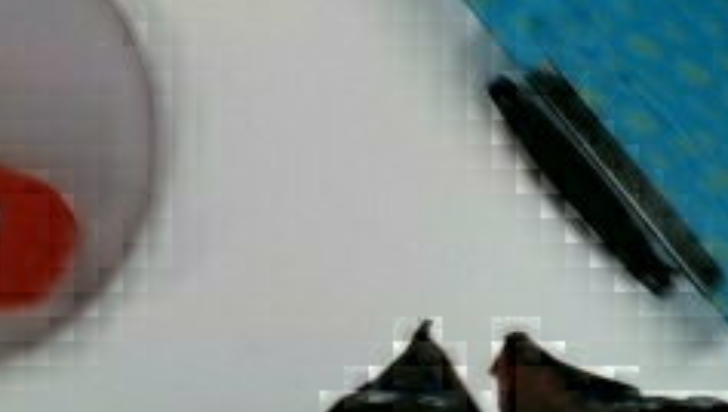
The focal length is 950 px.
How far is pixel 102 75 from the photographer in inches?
18.99

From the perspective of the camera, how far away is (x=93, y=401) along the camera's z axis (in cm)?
49.1

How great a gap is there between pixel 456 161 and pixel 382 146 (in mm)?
40

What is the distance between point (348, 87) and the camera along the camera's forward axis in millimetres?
499

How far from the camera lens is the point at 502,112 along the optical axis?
0.501 meters

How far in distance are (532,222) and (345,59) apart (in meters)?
0.131

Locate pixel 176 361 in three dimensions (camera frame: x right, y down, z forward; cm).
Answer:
(-9.9, 8.2, 49.4)

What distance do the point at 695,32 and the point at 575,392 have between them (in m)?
0.396

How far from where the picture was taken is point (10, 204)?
1.476ft

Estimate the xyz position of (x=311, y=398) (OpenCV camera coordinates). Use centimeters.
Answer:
(-2.8, 10.2, 50.0)

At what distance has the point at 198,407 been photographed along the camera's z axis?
1.626 feet

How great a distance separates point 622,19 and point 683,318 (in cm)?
15.9

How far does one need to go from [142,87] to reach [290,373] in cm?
16.9

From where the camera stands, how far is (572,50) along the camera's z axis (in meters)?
0.495

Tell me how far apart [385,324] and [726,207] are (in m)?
0.184

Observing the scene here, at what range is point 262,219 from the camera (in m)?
0.497

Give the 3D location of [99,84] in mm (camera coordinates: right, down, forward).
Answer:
(-136, -63, 482)

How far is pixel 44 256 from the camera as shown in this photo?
454 millimetres
